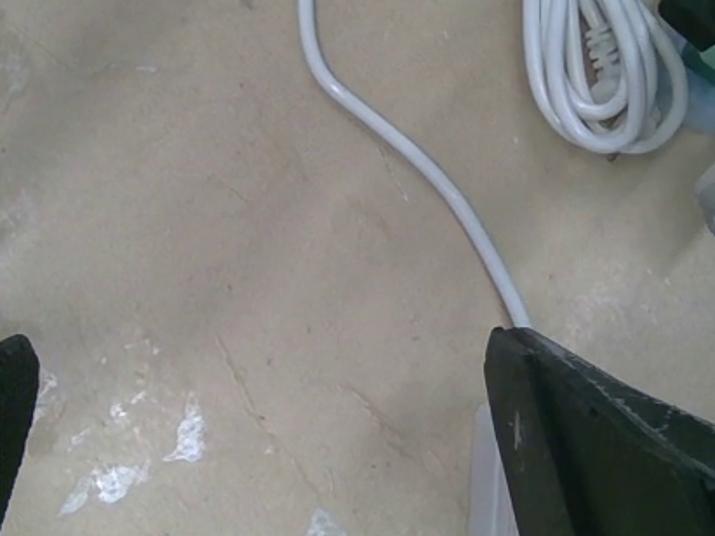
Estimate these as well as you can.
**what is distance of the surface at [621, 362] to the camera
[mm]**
approx. 344 millimeters

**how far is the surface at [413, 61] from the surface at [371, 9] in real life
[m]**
approx. 0.030 meters

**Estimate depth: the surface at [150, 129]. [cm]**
approx. 31.7 centimeters

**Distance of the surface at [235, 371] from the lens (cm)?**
approx. 32.2 centimeters

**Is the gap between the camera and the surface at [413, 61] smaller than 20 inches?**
yep

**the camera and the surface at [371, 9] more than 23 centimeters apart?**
yep

